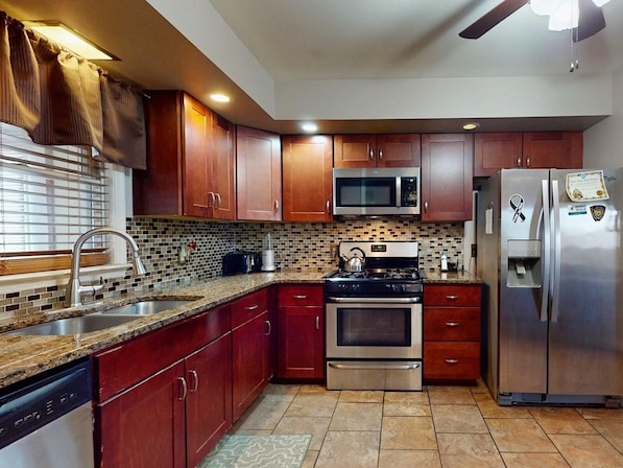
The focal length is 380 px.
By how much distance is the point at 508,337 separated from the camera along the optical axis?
2662 millimetres

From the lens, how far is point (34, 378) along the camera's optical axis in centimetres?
104

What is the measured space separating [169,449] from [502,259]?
89.6 inches

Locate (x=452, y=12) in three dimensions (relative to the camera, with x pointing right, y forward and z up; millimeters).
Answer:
(712, 1944, 1122)

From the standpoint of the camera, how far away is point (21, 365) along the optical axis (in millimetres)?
1012

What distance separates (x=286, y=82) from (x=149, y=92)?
103 centimetres

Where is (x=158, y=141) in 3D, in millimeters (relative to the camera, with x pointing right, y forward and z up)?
(-903, 2250, 543)

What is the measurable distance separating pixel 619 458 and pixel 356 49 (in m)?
2.72

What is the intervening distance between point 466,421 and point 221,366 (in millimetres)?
1607

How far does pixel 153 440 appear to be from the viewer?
4.93ft

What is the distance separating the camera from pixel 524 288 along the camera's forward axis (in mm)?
2629

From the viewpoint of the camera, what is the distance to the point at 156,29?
158cm

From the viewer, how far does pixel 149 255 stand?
245 centimetres

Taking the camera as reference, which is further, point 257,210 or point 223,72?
point 257,210

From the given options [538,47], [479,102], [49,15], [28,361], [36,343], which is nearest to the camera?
[28,361]

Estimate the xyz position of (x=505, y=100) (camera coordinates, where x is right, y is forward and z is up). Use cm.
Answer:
(140, 278, 96)

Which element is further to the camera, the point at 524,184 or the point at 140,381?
the point at 524,184

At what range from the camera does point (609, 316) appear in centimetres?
257

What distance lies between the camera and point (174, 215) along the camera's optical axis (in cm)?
230

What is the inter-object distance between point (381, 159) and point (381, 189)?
0.86 ft

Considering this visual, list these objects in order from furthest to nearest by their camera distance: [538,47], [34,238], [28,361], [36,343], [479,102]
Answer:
1. [479,102]
2. [538,47]
3. [34,238]
4. [36,343]
5. [28,361]

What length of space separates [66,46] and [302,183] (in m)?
1.92
